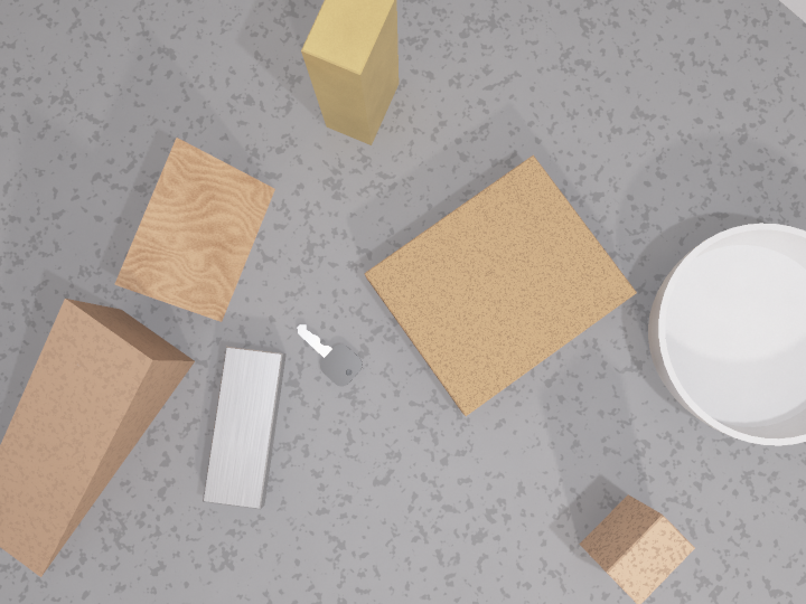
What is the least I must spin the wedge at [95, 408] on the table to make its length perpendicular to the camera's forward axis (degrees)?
56 degrees
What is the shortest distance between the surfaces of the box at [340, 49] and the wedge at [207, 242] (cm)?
5.4 cm
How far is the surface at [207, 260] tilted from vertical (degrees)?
49 degrees
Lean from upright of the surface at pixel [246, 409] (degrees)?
90 degrees
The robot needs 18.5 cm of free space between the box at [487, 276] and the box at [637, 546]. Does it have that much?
Nope
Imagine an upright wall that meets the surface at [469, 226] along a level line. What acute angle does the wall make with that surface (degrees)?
90 degrees
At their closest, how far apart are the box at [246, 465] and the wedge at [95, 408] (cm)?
2.2 cm
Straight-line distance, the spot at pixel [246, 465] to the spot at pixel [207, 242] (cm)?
14.1 cm
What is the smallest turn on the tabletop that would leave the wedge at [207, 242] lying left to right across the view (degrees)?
69 degrees
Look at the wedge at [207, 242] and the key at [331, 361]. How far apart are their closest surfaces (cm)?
4.8 cm
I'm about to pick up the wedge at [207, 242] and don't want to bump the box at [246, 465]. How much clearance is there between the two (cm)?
1.7 cm
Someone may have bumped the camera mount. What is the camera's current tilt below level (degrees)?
84 degrees
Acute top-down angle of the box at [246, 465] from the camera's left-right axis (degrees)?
83 degrees
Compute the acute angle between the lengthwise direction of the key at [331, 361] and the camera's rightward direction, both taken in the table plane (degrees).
42 degrees
